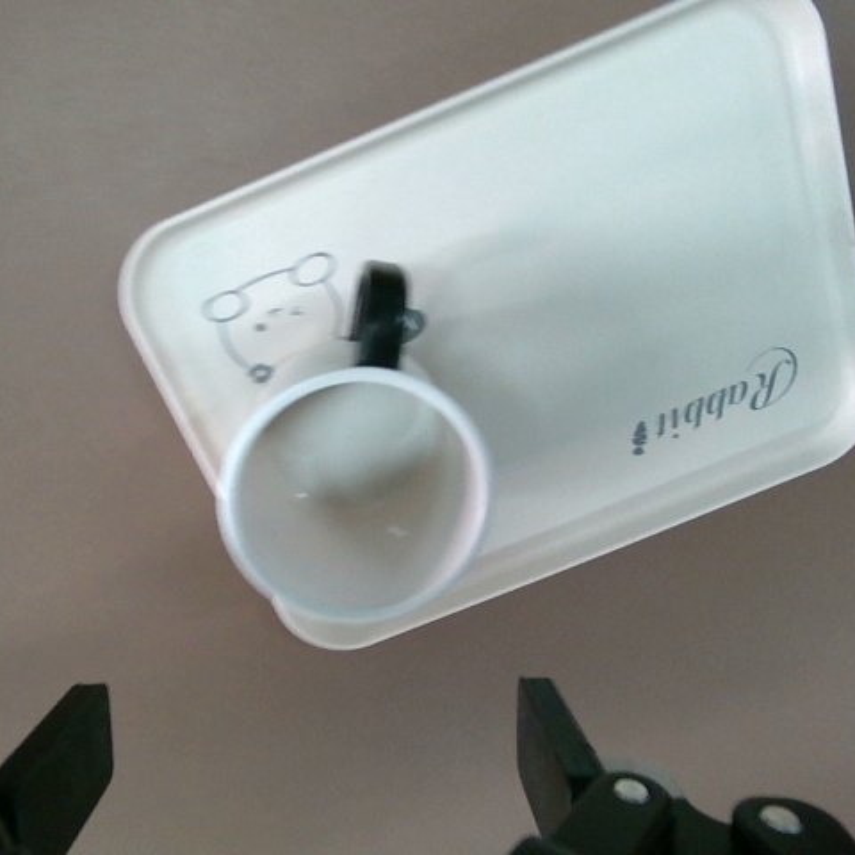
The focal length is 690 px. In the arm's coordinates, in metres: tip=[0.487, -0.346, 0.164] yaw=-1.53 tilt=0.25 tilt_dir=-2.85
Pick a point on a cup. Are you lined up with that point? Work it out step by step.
Cup: at (353, 481)
Going straight down, the gripper lands at: (316, 456)
Error right in the picture ≈ 0.017 m
Error up in the picture ≈ -0.013 m
Picture right, in the arm's axes = (cos(yaw), sin(yaw)) = (cos(-1.53), sin(-1.53)) = (0.041, -0.999)
Picture up, in the arm's axes = (-sin(yaw), cos(yaw)) = (0.999, 0.041)
Move = error right · picture right + error up · picture up = 0.017 · (0.041, -0.999) + (-0.013) · (0.999, 0.041) = (-0.012, -0.018) m
Goal = tip + move = (0.487, -0.346) + (-0.012, -0.018) = (0.475, -0.364) m
Distance to move = √((-0.012)² + (-0.018)²) = 0.022 m
Lined up (within 0.02 m)? 0.022 ≥ 0.02, so no
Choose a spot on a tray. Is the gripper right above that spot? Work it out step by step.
Tray: at (618, 227)
Going straight down, the gripper lands at: (316, 456)
Error right in the picture ≈ 0.136 m
Error up in the picture ≈ 0.100 m
Picture right, in the arm's axes = (cos(yaw), sin(yaw)) = (cos(-1.53), sin(-1.53)) = (0.041, -0.999)
Picture up, in the arm's axes = (-sin(yaw), cos(yaw)) = (0.999, 0.041)
Move = error right · picture right + error up · picture up = 0.136 · (0.041, -0.999) + 0.100 · (0.999, 0.041) = (0.105, -0.132) m
Goal = tip + move = (0.487, -0.346) + (0.105, -0.132) = (0.592, -0.478) m
Distance to move = √(0.105² + (-0.132)²) = 0.169 m
Lined up (within 0.02 m)? 0.169 ≥ 0.02, so no
